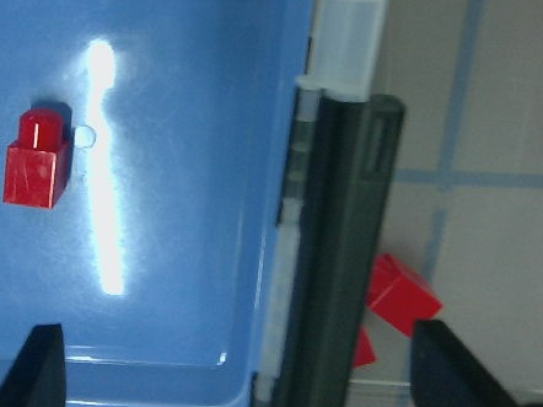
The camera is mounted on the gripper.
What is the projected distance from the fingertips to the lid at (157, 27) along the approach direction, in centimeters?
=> Roughly 20.5 centimeters.
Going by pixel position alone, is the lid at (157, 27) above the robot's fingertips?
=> Yes.
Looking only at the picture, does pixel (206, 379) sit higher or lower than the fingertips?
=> Lower.
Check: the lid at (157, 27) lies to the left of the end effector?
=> yes
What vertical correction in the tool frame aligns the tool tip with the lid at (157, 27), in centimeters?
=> Up by 9.8 centimeters.
